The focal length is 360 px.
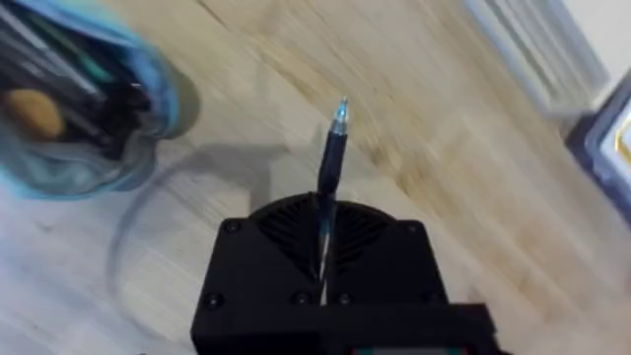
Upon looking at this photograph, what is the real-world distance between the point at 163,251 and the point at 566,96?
15.89 inches

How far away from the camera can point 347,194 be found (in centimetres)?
33.0

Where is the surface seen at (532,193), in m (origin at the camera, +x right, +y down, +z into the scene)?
(0.228, 0.023, 0.386)

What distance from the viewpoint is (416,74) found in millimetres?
339

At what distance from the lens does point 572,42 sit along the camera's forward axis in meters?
0.329

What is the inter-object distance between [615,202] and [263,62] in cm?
42.0

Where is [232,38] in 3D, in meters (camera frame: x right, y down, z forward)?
(-0.071, -0.109, 0.294)

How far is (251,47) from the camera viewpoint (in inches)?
11.74

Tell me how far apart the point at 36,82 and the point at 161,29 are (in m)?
0.093

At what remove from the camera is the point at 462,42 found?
350 mm

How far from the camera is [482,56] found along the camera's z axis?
357 mm

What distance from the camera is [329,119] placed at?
0.321m

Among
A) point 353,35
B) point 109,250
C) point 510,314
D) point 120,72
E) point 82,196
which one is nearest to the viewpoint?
point 82,196

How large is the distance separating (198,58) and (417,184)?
0.226 meters

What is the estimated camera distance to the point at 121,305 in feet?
0.952

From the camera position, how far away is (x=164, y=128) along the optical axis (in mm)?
245

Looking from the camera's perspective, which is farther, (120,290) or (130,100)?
(120,290)

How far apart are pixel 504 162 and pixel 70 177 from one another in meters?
0.376

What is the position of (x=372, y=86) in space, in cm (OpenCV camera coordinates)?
(4.8, -7.9, 32.9)

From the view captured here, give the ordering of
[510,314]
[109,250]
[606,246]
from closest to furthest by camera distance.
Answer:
1. [109,250]
2. [510,314]
3. [606,246]

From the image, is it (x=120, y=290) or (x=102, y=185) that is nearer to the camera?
(x=102, y=185)

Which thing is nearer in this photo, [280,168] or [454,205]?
[280,168]

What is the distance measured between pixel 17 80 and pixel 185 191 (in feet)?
0.424
